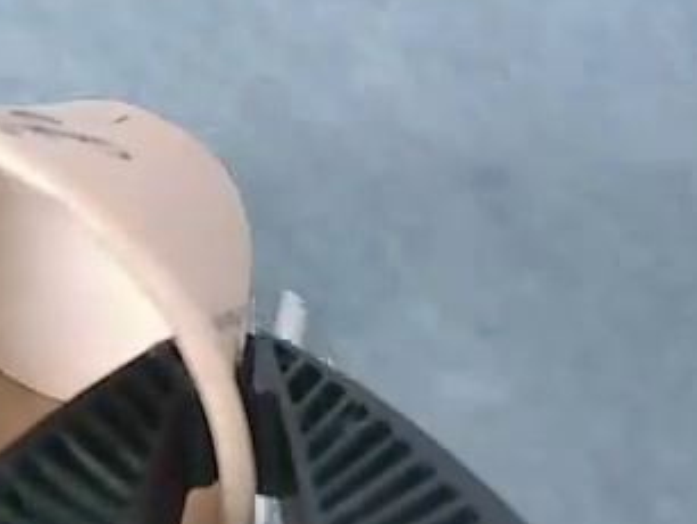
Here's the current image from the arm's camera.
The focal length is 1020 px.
Query: i need the depth for point 422,267
Result: 40.5 centimetres
Query: I want to know how far point 338,224 is from point 513,203.
Result: 7.1 centimetres
Query: How far back from the lens is point 652,481?
Result: 37.3 centimetres
Query: What's the z-distance of point 12,78 from the camera?
Result: 43.7 centimetres
